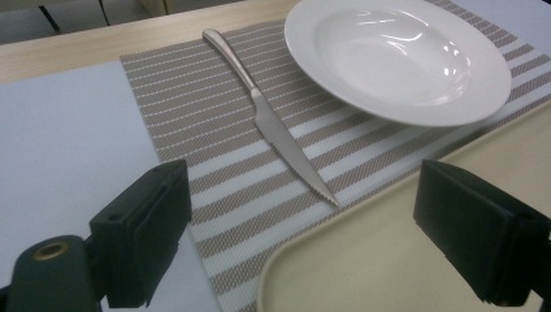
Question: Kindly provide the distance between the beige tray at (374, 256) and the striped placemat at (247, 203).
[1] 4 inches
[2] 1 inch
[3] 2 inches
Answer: 1

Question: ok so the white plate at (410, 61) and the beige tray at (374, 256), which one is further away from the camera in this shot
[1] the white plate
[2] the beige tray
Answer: 1

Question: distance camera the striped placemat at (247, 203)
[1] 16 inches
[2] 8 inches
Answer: 2

